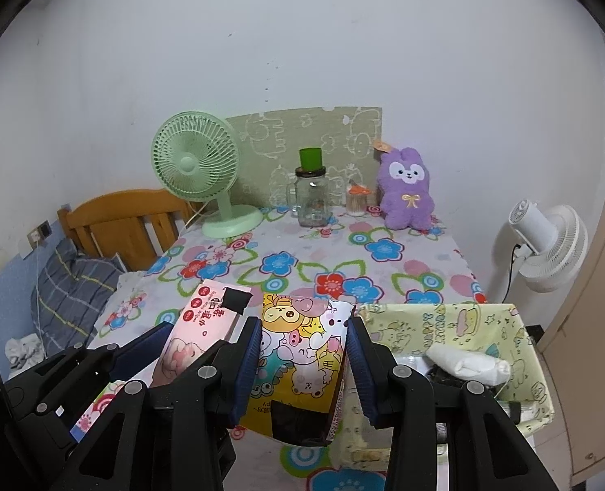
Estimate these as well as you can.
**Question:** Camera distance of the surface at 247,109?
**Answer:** around 60.5 centimeters

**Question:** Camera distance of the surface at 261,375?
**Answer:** around 10.3 centimeters

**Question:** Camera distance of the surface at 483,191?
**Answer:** around 61.1 centimeters

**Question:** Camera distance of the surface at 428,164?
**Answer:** around 61.0 centimeters

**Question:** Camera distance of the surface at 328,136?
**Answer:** around 62.1 centimeters

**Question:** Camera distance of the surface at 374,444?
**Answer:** around 18.1 centimeters

